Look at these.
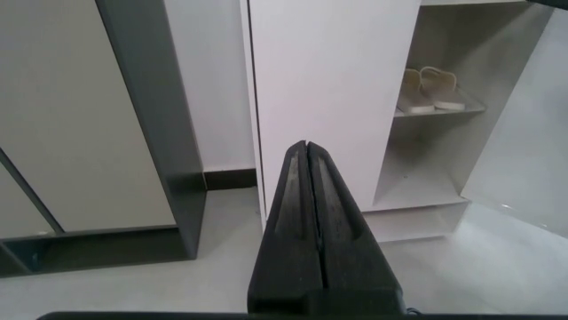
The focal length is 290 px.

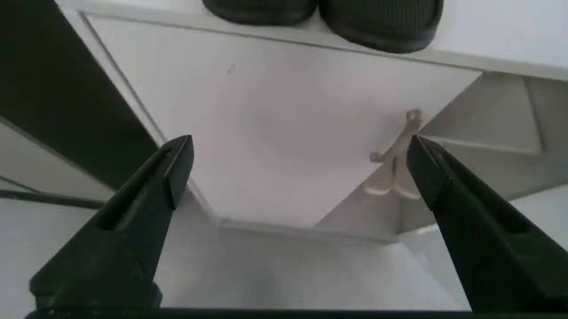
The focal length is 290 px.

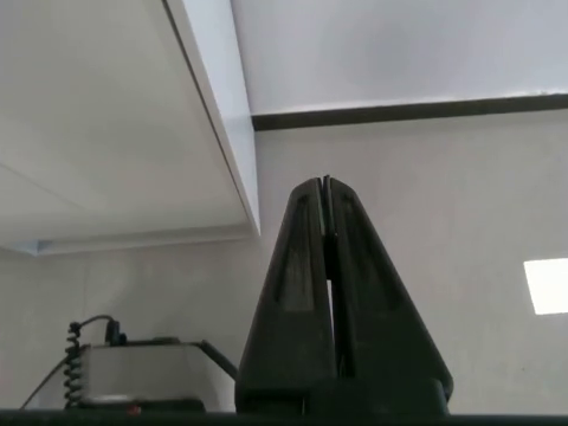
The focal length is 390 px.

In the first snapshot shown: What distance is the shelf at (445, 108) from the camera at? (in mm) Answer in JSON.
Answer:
{"estimate_mm": 526}
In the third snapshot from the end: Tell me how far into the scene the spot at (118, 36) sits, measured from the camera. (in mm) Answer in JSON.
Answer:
{"estimate_mm": 351}
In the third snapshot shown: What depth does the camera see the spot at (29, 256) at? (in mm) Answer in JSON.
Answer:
{"estimate_mm": 798}
